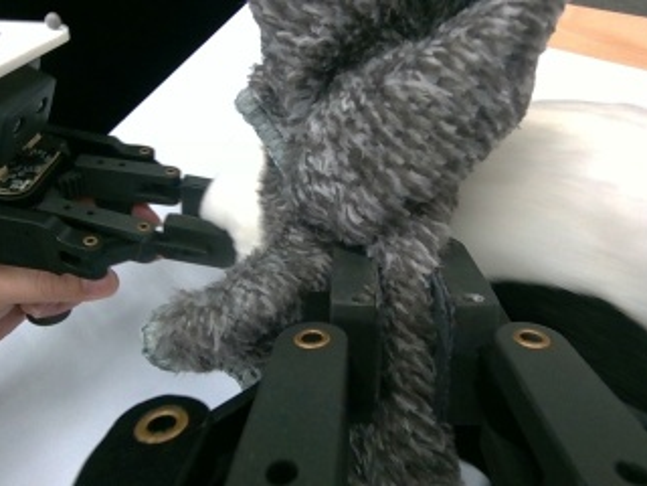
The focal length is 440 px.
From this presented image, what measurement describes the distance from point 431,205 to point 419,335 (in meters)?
0.026

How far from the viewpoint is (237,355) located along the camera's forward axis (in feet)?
0.303

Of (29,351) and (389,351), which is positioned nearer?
(389,351)

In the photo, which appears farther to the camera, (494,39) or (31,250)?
(31,250)

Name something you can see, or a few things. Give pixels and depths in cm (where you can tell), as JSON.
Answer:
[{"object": "white plush toy", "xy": [597, 213]}, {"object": "grey knitted scarf", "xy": [385, 130], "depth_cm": 8.0}]

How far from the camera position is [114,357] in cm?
32.9

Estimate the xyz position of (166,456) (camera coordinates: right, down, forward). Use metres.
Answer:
(-0.019, 0.025, 0.054)

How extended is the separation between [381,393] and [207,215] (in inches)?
6.16

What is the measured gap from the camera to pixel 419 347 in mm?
83

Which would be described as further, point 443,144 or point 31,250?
point 31,250

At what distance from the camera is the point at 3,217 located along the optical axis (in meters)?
0.184

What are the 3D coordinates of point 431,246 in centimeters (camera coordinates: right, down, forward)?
(2.2, 0.1, 8.6)

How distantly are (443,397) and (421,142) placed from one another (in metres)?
0.046

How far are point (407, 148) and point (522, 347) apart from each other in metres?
0.039

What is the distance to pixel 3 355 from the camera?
374 millimetres

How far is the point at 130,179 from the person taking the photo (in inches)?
9.06

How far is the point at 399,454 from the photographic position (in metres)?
0.082

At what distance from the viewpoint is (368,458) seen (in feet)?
0.277
